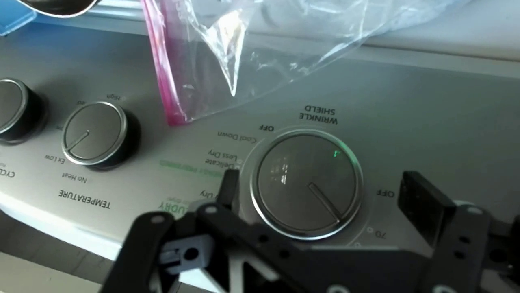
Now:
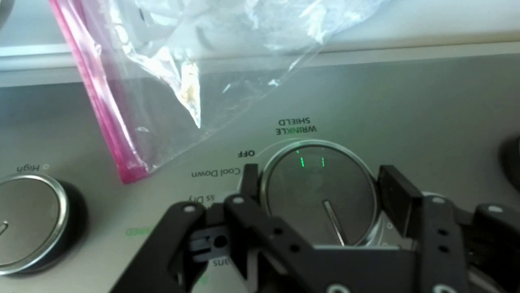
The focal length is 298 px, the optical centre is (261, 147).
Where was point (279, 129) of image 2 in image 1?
[303, 114]
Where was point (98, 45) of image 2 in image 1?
[163, 15]
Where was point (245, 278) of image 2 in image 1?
on the gripper
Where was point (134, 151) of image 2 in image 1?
[178, 103]
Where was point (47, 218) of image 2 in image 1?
[112, 135]
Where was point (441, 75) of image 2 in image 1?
[504, 97]
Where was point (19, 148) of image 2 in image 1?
[111, 79]
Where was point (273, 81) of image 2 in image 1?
[303, 68]
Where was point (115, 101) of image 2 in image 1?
[169, 61]
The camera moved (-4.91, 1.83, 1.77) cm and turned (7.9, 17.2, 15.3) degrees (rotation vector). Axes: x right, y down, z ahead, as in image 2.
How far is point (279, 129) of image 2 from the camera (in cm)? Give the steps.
In image 1: (303, 114)
Lens distortion: small
With the camera's turn undone = (303, 114) rotated by (-7.9, -17.2, -15.3) degrees = (209, 157)
Parallax in x = 209 - 279 = -70 px
Pixels from centre = 209 - 261 = -52 px
Depth = (focal length * move right - pixels from centre * move ahead) / parallax = (298 * (-4.91) - (-52) * 1.77) / (-70) = (-1463.18 - (-92.04)) / (-70) = -1371.14 / (-70) = 19.6 cm
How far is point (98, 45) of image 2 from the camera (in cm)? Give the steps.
In image 1: (163, 15)
Lens distortion: small
With the camera's turn undone = (163, 15) rotated by (-7.9, -17.2, -15.3) degrees = (26, 89)
Parallax in x = 26 - 98 = -72 px
Pixels from centre = 26 - 261 = -235 px
Depth = (focal length * move right - pixels from centre * move ahead) / parallax = (298 * (-4.91) - (-235) * 1.77) / (-72) = (-1463.18 - (-415.95)) / (-72) = -1047.23 / (-72) = 14.5 cm
